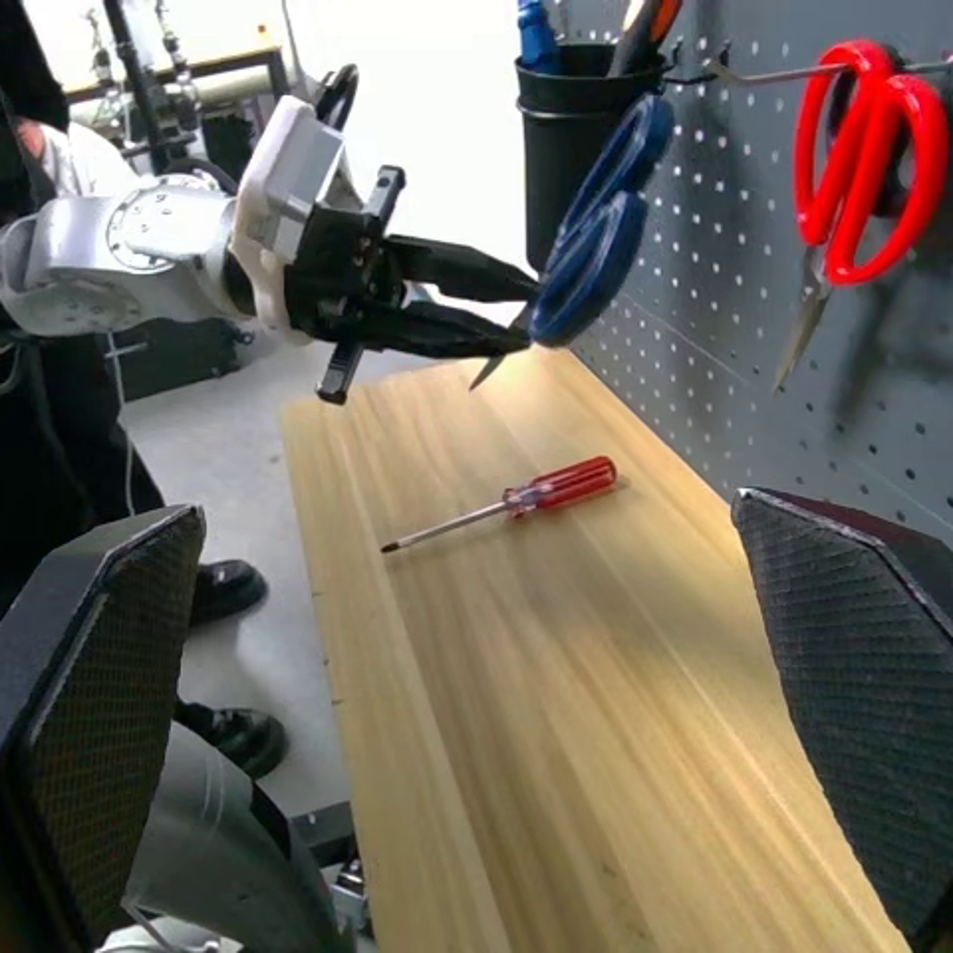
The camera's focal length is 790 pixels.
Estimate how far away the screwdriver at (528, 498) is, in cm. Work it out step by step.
Actual span ≈ 17.8 cm
Endpoints: (381, 547), (614, 470)
Span in pixels = √((614 − 381)² + (547 − 470)²) = 245 px
Distance = focal length × actual span ÷ span in pixels = 790 × 17.8 ÷ 245 = 57.4 cm
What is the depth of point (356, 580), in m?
0.548
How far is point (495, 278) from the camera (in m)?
0.374
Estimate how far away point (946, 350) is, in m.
0.313
